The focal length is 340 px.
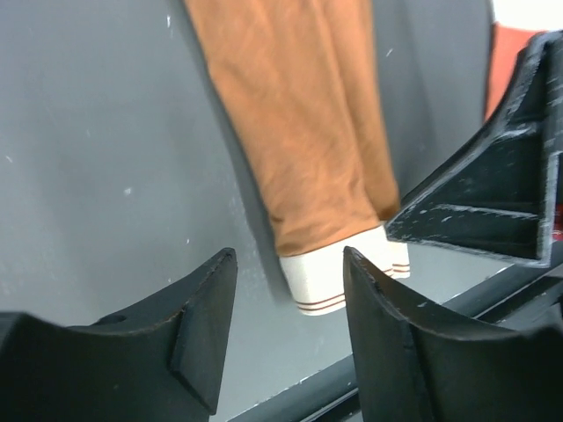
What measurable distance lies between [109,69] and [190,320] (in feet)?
0.481

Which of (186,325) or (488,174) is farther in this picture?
(488,174)

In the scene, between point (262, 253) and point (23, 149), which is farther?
point (262, 253)

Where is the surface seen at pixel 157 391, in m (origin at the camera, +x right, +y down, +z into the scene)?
(-0.024, 0.034, 0.065)

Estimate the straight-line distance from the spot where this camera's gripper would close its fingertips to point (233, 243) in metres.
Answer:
0.058

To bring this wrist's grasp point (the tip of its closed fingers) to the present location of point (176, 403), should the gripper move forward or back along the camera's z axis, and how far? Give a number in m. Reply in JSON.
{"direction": "back", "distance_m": 0.075}

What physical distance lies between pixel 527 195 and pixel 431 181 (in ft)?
0.148

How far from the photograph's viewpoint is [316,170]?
19.1 cm

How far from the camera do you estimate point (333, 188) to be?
19.5 cm

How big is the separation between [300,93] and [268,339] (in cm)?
14.5

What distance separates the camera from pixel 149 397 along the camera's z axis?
0.063 m

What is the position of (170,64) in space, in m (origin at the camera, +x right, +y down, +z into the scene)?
(-0.062, -0.078, 0.181)

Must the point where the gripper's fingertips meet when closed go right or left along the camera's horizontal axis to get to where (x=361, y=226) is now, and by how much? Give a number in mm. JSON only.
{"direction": "right", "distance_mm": 43}

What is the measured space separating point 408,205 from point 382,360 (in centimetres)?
12.9

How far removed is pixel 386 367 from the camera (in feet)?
0.254

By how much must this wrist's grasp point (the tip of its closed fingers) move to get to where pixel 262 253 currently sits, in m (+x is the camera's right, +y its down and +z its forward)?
(-0.015, 0.006, 0.056)

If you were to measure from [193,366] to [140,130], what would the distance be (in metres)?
0.133

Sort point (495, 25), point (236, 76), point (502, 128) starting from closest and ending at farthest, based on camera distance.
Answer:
1. point (502, 128)
2. point (236, 76)
3. point (495, 25)

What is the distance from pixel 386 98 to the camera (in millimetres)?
241

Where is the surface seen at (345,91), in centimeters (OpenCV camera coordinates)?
(3.5, -7.1, 20.4)

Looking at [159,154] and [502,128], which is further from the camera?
[159,154]

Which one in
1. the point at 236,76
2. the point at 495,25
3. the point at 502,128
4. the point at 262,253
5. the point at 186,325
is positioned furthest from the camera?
the point at 495,25

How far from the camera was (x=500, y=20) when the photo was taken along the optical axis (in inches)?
11.25

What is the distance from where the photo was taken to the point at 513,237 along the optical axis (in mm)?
170

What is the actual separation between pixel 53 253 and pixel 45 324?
148mm

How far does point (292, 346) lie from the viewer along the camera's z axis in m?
0.215

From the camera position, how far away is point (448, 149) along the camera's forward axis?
0.875 ft
